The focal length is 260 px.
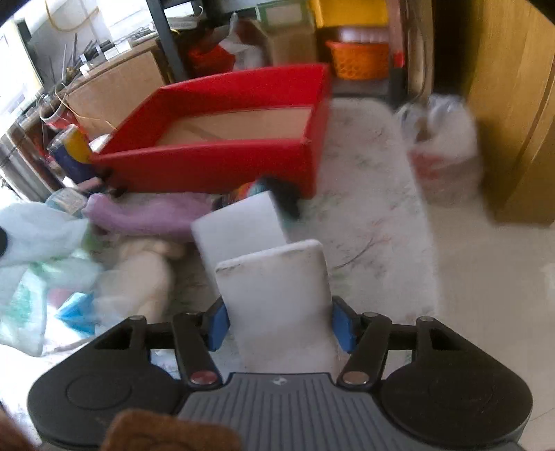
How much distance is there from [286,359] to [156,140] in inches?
15.06

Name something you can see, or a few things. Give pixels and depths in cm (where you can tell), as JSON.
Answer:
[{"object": "red box", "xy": [222, 132], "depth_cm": 33.4}, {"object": "white sponge block", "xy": [278, 288], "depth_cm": 11.3}, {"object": "white bag", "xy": [441, 146], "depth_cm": 33.5}, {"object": "purple cloth", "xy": [149, 212]}, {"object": "cream plush", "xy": [146, 274], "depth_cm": 16.8}]

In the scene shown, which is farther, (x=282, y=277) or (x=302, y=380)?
(x=282, y=277)

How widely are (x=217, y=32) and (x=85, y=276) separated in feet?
2.65

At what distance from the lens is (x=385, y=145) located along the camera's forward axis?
0.27 m

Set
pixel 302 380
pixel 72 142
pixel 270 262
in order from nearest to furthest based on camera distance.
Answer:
pixel 302 380 < pixel 270 262 < pixel 72 142

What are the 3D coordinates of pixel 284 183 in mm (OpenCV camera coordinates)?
(4, -45, 203)

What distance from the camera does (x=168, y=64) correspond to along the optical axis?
1.811ft

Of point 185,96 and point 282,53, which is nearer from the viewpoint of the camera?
point 185,96

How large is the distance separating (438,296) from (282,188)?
153 millimetres

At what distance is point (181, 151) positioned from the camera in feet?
0.73

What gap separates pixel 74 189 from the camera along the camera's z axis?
0.23m

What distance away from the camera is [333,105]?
333 mm

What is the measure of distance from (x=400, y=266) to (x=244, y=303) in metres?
0.14

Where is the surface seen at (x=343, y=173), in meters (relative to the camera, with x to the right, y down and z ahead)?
(0.067, -0.070, 0.257)

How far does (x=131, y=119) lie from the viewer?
0.31m

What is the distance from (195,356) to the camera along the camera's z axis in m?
0.07

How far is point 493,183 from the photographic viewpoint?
45.8cm
